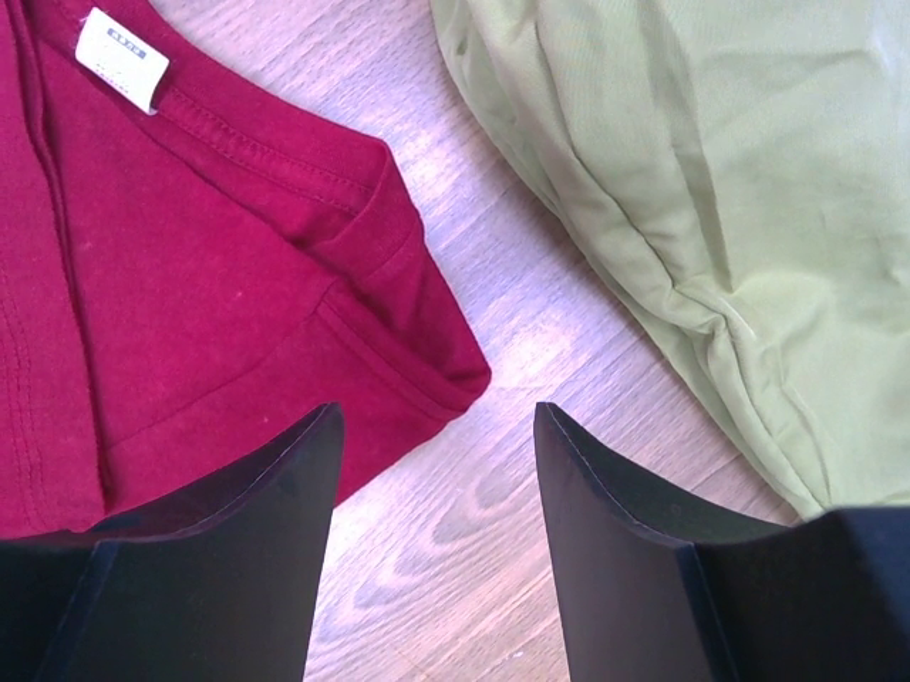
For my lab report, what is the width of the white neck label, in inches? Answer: 0.7 inches
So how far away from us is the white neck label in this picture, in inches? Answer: 6.9 inches
